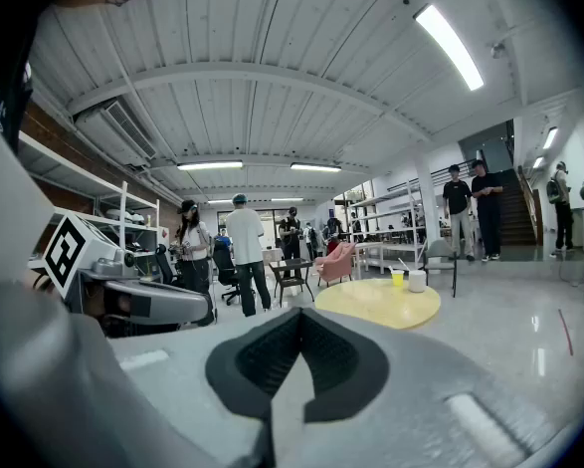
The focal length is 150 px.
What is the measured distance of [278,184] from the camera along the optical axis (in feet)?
16.48

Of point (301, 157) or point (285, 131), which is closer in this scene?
point (285, 131)

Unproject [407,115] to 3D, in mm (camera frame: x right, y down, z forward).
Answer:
(1947, -2051, 1773)

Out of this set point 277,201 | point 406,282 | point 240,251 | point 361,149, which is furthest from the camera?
point 277,201

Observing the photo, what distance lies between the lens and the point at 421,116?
170.3 centimetres

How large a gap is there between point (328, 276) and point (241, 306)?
160.6 centimetres

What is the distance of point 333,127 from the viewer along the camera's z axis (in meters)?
2.34

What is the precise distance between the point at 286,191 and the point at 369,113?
12.029 feet

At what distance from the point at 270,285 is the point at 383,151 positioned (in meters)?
4.25

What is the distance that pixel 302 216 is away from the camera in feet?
19.48

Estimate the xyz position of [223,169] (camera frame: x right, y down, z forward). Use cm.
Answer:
(-175.4, -162.6, 351.8)

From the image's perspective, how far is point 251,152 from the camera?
2.96m

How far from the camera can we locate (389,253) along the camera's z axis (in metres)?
4.53

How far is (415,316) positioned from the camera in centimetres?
41.2

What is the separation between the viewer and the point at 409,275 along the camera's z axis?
0.62 meters

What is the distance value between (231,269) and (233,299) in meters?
0.66

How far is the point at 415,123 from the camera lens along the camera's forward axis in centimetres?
193.1

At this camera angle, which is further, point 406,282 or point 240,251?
point 240,251

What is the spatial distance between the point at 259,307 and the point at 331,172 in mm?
4040

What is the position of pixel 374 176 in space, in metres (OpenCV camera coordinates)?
(2.498, -1.751, 4.075)

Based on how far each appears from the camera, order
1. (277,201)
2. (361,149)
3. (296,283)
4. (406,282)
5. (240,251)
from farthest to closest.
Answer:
1. (277,201)
2. (361,149)
3. (296,283)
4. (240,251)
5. (406,282)

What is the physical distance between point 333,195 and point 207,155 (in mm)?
4380

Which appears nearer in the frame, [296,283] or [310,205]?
[296,283]
